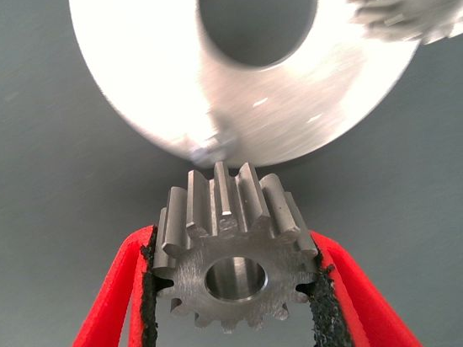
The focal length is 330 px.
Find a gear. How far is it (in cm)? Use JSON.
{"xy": [236, 251], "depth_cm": 7.8}
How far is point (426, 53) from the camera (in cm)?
13.9
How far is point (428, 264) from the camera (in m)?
0.187
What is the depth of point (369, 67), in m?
0.133
